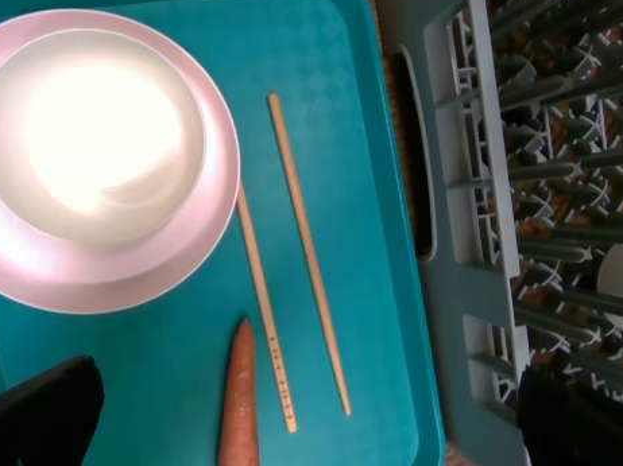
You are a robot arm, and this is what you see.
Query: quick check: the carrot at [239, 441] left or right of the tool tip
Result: That's left.
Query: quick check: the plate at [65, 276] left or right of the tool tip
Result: That's left.
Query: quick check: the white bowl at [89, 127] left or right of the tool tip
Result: That's left.
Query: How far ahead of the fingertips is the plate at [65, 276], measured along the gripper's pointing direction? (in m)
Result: Estimated 0.166m.
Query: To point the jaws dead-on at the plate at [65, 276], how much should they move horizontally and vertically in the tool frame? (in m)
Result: Move the gripper 0.158m to the left and 0.081m down.
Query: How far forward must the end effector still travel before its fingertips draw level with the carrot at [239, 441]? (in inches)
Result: The carrot at [239, 441]: 5.0in.
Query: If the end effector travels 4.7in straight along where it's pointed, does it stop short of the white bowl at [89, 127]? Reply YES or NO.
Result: YES
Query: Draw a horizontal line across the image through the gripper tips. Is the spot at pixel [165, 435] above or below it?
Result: The spot at pixel [165, 435] appears below the gripper tips in the image.
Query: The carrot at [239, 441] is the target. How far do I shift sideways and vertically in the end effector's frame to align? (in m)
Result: Go 0.047m to the left and 0.184m down.
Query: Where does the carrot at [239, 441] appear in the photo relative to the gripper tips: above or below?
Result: In the photo, the carrot at [239, 441] is below the gripper tips.
